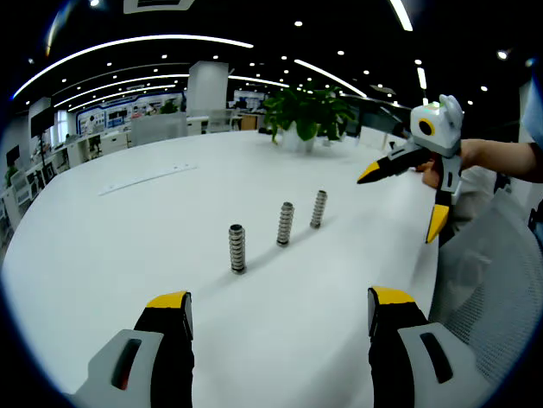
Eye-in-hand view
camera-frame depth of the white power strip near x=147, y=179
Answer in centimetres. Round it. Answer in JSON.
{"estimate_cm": 39}
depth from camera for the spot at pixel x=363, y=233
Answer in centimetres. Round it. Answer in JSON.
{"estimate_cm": 27}
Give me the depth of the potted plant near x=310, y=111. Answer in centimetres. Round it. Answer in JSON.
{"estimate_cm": 57}
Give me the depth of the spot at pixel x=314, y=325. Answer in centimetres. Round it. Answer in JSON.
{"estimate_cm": 14}
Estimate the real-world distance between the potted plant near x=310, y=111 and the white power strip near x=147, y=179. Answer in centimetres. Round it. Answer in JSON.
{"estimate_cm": 55}
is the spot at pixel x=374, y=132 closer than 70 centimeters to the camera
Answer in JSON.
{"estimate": false}
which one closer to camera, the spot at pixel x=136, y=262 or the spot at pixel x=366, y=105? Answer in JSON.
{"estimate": "spot at pixel x=136, y=262"}
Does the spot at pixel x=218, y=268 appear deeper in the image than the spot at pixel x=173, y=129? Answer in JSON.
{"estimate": false}
